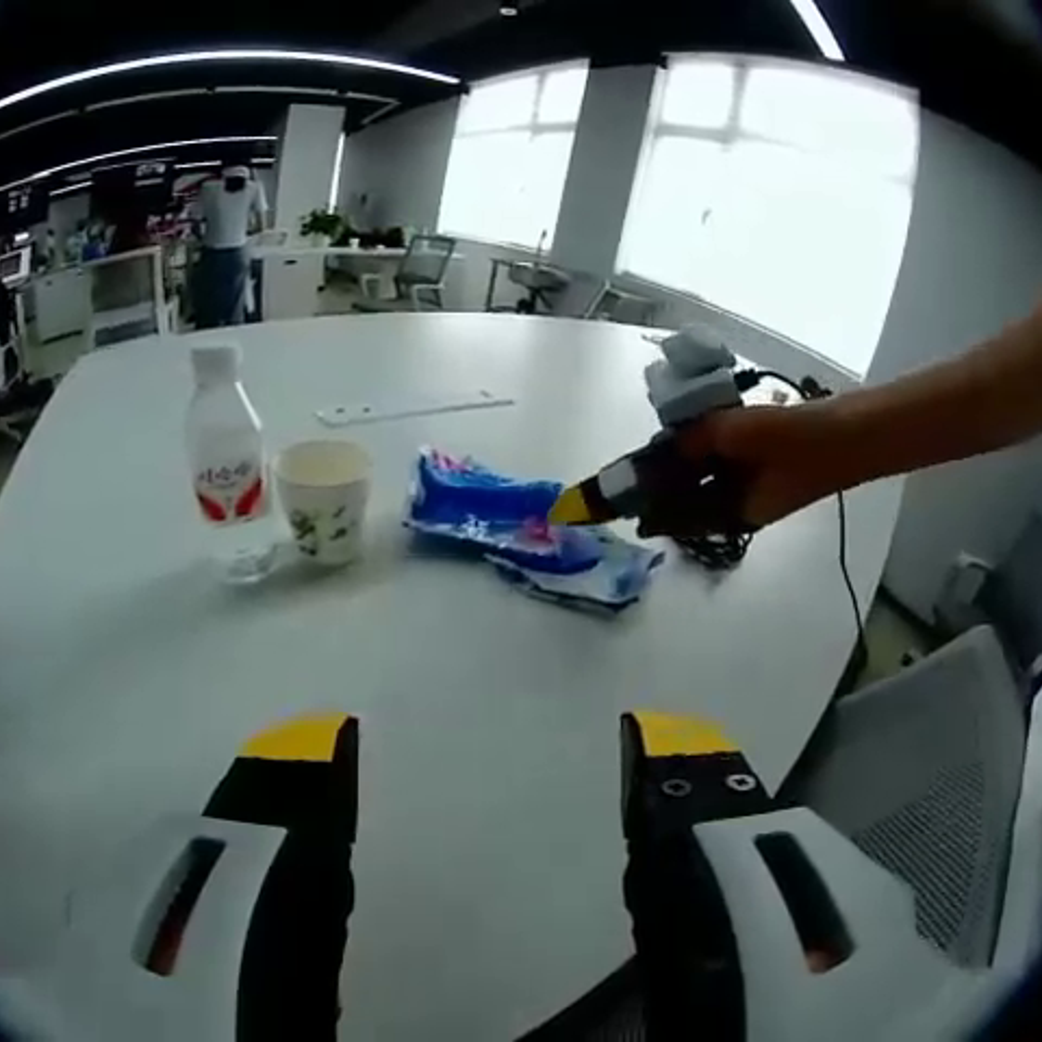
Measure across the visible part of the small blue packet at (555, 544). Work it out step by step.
Real size ~ 21.0 cm
Edge pixels: (416, 468), (640, 591)
Size in the image = sqrt((640 - 416)**2 + (591 - 468)**2) = 256 px
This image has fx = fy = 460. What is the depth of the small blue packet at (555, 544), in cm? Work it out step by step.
Distance = focal length * real size / size in the image = 460 * 21.0 / 256 = 37.7 cm
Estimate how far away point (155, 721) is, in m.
0.199
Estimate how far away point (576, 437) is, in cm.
61.0
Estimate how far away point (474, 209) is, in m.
3.655
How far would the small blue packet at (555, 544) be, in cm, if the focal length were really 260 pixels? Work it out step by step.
Distance = focal length * real size / size in the image = 260 * 21.0 / 256 = 21.3 cm
